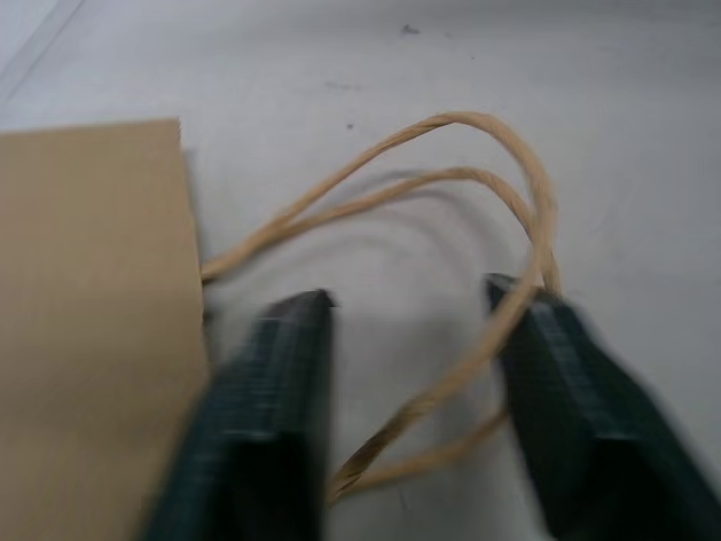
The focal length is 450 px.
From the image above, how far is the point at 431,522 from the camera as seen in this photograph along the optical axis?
87 millimetres

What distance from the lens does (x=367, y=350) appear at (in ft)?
0.362

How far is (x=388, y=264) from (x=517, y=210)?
0.121ft

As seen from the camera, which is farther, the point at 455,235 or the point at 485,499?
the point at 455,235

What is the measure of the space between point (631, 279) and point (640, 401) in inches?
1.98

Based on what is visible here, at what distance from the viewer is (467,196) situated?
0.126 metres

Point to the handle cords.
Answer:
(455, 174)

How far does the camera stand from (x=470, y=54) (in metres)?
0.154

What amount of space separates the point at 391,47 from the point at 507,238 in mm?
94

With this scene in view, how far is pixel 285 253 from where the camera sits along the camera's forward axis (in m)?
0.129

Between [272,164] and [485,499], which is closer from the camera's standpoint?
[485,499]

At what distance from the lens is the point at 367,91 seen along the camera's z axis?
0.156m

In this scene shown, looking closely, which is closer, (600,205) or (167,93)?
(600,205)

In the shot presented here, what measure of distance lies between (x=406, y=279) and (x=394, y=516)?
5.6cm

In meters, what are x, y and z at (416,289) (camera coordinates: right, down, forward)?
(0.015, 0.005, 0.116)

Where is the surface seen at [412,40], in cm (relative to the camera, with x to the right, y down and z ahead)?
(1.9, -8.5, 16.6)

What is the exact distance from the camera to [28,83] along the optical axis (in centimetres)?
21.7

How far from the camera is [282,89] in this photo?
0.167 m
